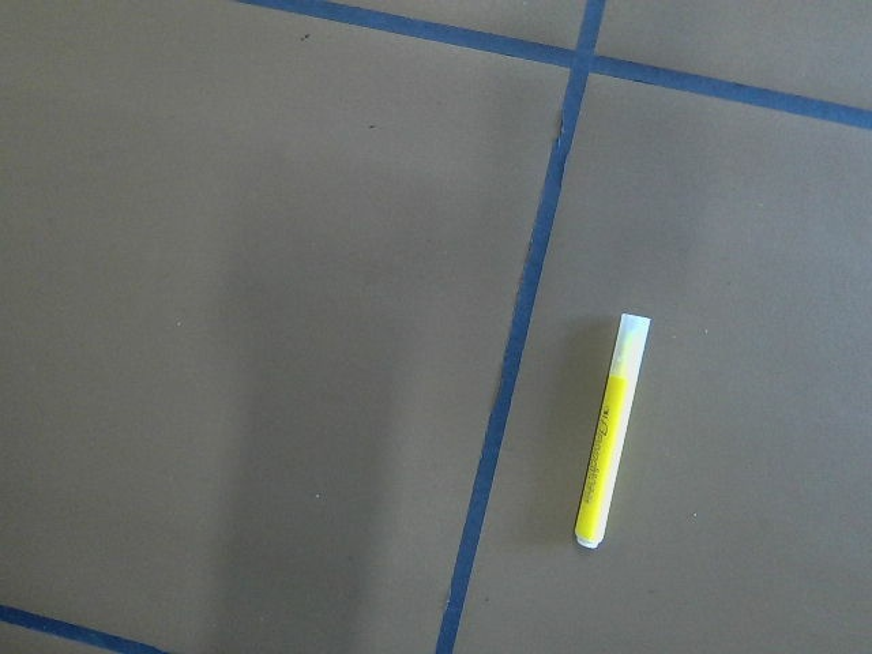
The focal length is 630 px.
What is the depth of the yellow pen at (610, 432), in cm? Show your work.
True size ≈ 13.1 cm
Opposite edges: (586, 547), (635, 316)
Apparent size = sqrt((635 - 586)^2 + (547 - 316)^2) = 236 px
Depth = focal length * true size / apparent size = 630 * 13.1 / 236 = 35.0 cm
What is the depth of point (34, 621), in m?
0.384
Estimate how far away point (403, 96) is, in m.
0.363
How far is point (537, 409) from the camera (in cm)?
36.3
